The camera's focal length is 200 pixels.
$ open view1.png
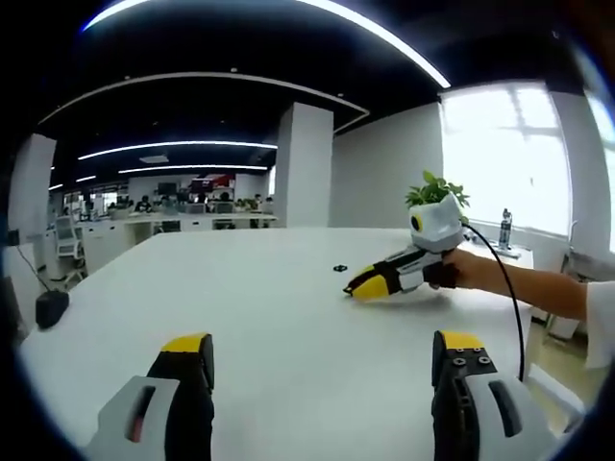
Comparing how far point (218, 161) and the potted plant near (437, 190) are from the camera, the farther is point (218, 161).
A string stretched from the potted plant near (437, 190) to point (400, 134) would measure 2.26 m.
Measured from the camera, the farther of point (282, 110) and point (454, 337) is point (282, 110).
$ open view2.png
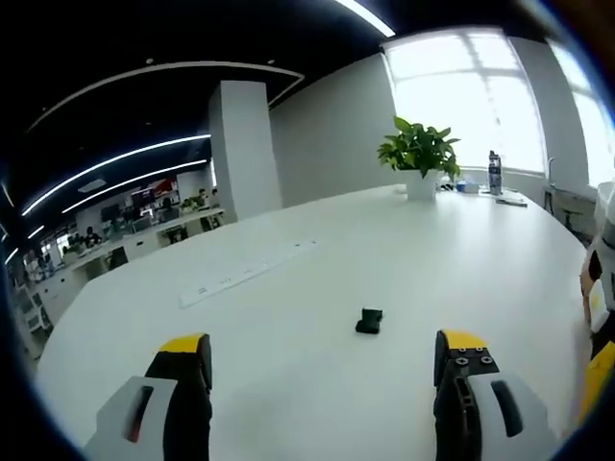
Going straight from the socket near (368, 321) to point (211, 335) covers 0.16 m.
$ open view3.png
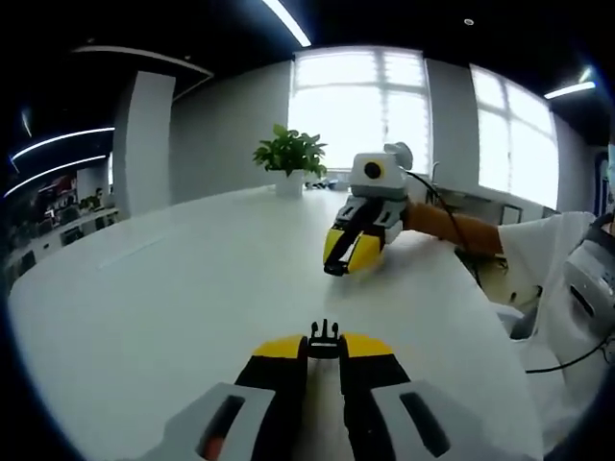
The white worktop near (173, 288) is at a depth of 0.20 m.
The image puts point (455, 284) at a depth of 0.21 m.
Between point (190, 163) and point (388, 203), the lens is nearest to point (388, 203).
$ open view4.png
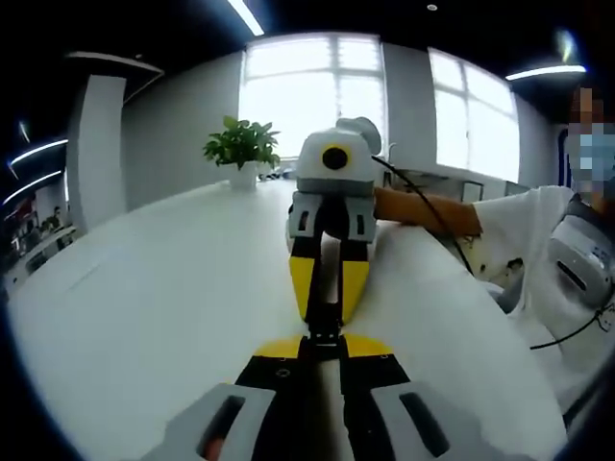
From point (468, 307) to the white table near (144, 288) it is 0.35 m.
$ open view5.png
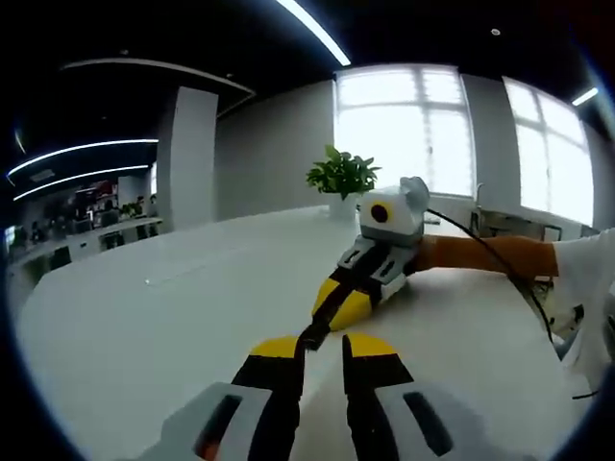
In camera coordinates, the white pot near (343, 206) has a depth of 0.95 m.
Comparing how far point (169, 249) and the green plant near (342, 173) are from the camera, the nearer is point (169, 249).
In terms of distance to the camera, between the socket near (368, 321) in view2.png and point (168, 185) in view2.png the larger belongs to point (168, 185) in view2.png.
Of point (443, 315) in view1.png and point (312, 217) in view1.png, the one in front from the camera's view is point (443, 315) in view1.png.
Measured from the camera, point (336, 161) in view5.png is 0.92 m away.
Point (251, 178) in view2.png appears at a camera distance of 2.51 m.
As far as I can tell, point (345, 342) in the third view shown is 0.10 m from the camera.
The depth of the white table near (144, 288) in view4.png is 0.17 m.
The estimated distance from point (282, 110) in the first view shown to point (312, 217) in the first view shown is 1.98 m.
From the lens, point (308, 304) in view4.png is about 0.14 m away.
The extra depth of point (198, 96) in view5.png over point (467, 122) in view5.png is 0.41 m.
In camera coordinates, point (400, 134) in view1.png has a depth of 2.56 m.
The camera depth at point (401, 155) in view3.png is 0.24 m.
